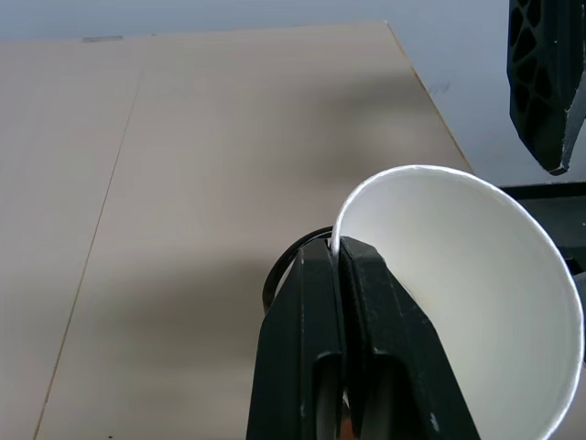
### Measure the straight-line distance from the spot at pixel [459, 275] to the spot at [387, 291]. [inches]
2.9 inches

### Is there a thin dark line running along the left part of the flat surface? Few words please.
Yes, there is.

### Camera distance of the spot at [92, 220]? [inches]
14.0 inches

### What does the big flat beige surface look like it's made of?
It looks like a wooden board or panel.

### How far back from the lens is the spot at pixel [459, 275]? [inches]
5.0 inches

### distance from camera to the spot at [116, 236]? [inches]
13.5 inches

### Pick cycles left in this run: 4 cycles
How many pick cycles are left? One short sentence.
There are 4 cycles left.

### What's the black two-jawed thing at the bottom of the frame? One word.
Gripper

